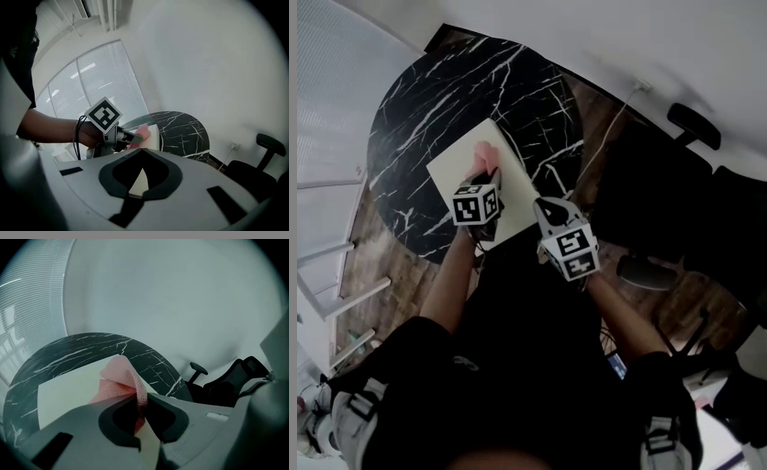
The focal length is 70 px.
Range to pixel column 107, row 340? 381 mm
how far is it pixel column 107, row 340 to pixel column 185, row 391 450 mm
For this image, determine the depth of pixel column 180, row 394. 214 mm
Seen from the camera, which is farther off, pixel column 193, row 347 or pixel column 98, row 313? pixel column 98, row 313
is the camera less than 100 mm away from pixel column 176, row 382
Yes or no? no
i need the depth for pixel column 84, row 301 675 mm
